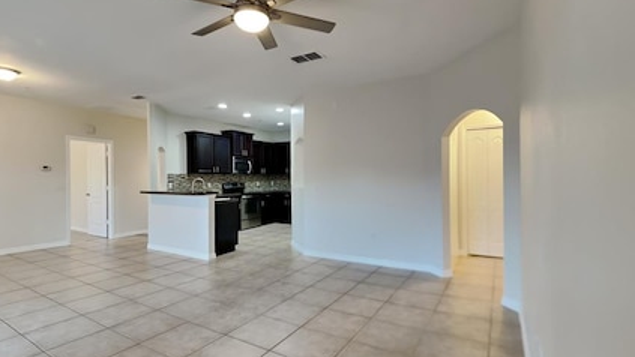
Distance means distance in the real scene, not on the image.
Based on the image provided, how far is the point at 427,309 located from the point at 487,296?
2.75ft

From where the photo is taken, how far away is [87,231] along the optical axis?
24.6ft

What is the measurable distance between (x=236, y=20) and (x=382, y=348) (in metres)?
2.62

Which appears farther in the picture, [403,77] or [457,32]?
[403,77]

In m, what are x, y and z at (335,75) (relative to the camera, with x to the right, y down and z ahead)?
(0.22, -1.34, 4.56)

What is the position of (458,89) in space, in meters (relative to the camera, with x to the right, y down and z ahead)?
(1.60, -1.00, 4.02)

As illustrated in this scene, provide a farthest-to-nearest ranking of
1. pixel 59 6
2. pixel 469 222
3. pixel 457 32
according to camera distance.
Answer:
pixel 469 222 → pixel 457 32 → pixel 59 6

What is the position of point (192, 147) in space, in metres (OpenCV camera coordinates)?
(-2.81, -0.66, 7.36)

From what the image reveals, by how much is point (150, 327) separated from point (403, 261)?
321 cm

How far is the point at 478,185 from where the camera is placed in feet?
17.6

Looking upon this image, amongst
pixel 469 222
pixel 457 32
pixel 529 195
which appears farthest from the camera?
pixel 469 222

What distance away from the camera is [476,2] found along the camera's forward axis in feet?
9.16

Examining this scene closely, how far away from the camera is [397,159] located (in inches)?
183

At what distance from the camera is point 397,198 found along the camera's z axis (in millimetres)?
4634

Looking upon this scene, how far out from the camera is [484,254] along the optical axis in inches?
210

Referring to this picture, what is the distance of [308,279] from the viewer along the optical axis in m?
4.14

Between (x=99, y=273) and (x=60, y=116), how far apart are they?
354cm

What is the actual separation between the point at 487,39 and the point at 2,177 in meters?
7.33

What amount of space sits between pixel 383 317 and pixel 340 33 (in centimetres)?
270

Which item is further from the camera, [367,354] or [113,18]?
[113,18]

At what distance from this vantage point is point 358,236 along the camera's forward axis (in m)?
4.95

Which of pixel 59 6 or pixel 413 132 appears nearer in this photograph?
pixel 59 6

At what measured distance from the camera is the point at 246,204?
877 cm
